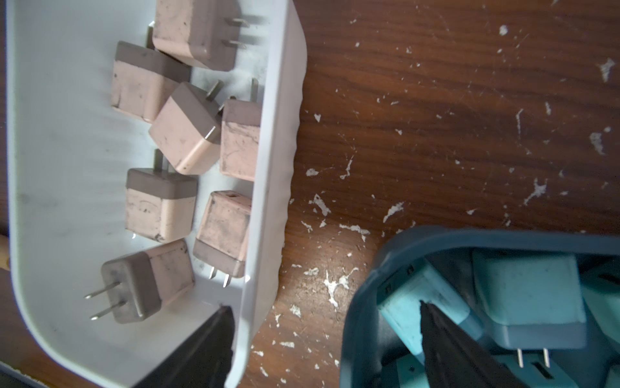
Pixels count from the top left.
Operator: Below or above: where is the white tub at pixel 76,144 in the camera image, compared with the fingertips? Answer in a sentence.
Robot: In the camera image, the white tub at pixel 76,144 is above the fingertips.
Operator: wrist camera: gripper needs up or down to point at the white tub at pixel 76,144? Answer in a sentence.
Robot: Pointing the TCP at the white tub at pixel 76,144 means moving it in the image up.
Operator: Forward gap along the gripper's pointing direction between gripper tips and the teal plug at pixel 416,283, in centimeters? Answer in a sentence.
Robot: The fingertips would draw even with the teal plug at pixel 416,283 after a forward move of 3 centimeters.
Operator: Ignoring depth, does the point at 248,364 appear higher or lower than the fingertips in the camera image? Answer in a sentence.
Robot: The point at 248,364 is lower in the camera image.
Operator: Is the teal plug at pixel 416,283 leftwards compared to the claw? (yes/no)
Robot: no
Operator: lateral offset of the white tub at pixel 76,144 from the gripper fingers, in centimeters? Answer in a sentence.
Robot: The arm's lateral step to align the jaws with the white tub at pixel 76,144 is 17 centimeters to the left.
